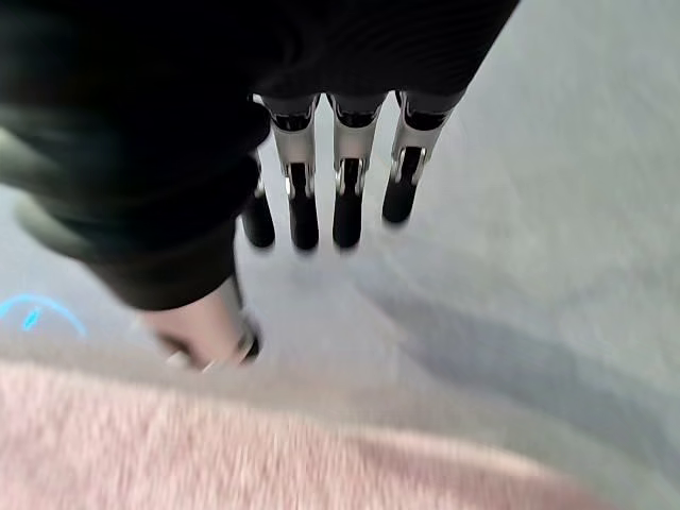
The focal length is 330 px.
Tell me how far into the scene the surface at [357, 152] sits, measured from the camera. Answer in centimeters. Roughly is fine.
About 13 cm from the camera.
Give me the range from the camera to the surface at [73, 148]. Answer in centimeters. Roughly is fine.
It's about 5 cm away.
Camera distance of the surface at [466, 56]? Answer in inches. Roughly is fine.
Its depth is about 3 in.
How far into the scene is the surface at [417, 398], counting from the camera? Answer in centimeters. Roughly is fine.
Estimated at 19 cm.
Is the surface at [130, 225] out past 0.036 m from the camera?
yep
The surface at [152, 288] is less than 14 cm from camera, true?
yep
